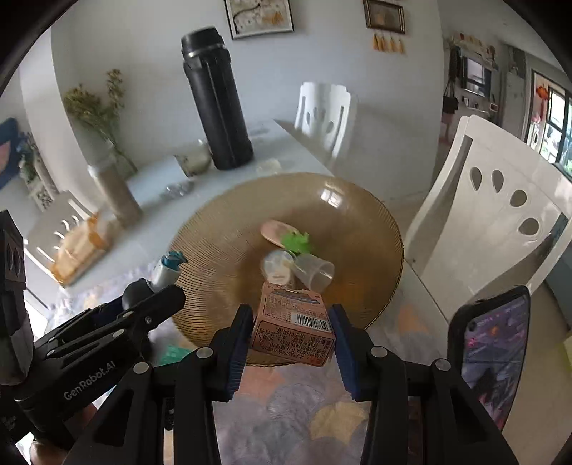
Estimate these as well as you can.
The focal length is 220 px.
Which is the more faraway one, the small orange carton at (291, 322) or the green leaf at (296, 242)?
The green leaf.
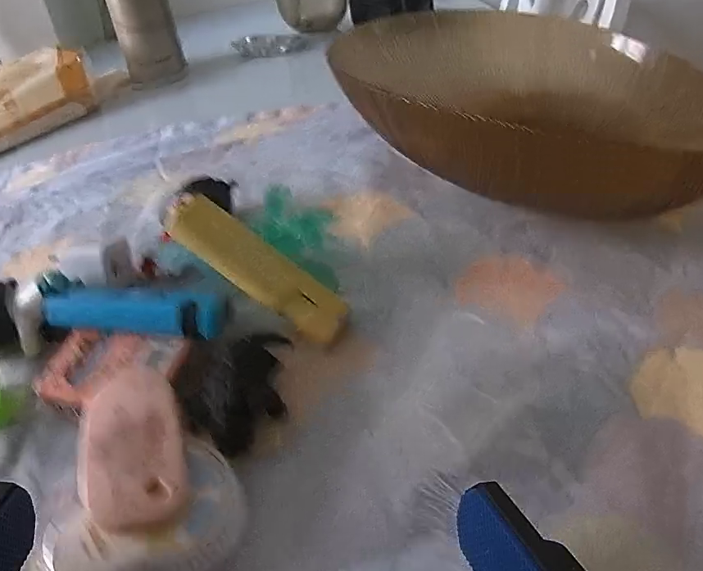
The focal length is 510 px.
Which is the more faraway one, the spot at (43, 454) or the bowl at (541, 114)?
The bowl at (541, 114).
